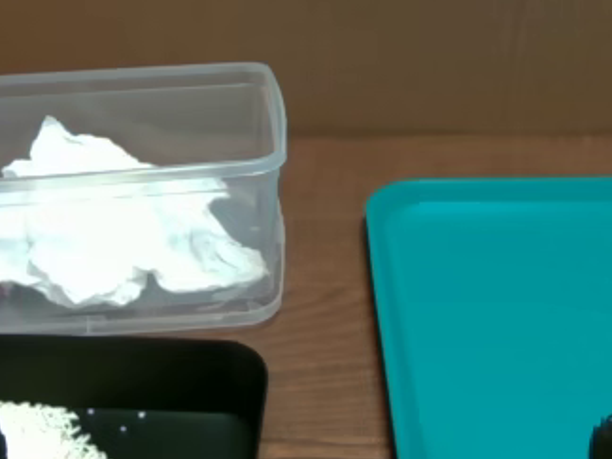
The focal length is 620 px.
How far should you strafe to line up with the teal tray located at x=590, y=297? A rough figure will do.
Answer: right 0.18 m
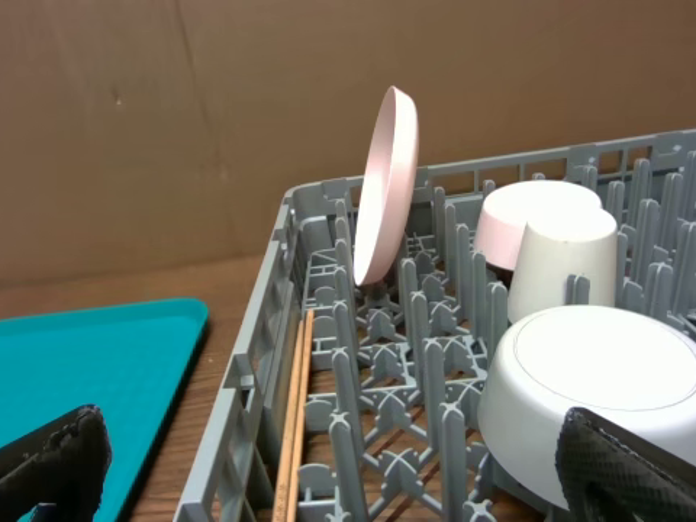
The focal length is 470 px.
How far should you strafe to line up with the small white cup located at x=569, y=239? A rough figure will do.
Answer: right 0.15 m
